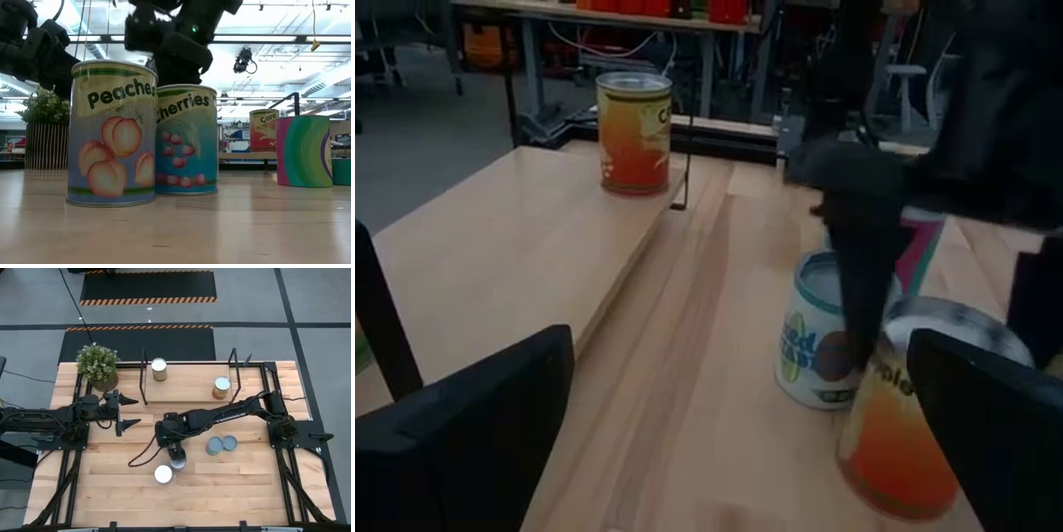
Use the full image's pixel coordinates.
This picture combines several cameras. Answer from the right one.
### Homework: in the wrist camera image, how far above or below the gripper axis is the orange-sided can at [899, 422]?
0.085 m down.

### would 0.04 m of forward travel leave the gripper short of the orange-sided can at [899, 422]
Yes.

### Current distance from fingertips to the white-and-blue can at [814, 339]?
0.182 m.

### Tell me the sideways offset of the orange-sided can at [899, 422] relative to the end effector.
0.077 m right.

